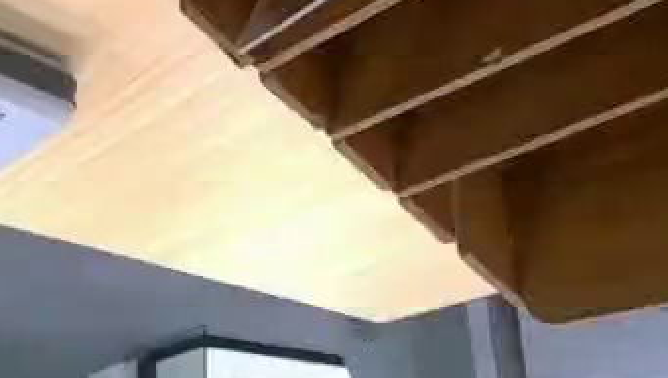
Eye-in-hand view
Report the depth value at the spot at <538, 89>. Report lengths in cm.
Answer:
20.1 cm
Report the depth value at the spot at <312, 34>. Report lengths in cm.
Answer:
18.7 cm
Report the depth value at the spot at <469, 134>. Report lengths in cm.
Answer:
20.9 cm
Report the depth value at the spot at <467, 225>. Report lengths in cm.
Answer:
23.8 cm
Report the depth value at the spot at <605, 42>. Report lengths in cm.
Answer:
19.3 cm
